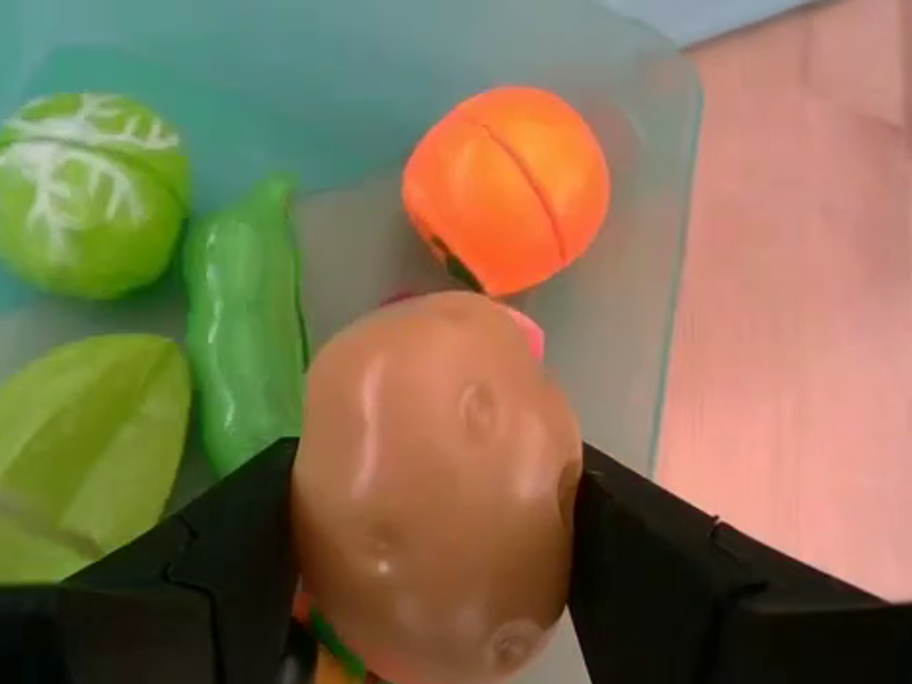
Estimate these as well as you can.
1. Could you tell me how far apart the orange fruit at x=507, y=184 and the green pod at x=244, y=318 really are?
0.070 m.
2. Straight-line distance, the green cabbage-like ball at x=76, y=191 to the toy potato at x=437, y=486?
0.106 m.
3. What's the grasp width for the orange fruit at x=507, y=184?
0.047 m.
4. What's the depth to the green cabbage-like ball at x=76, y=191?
0.136 m.
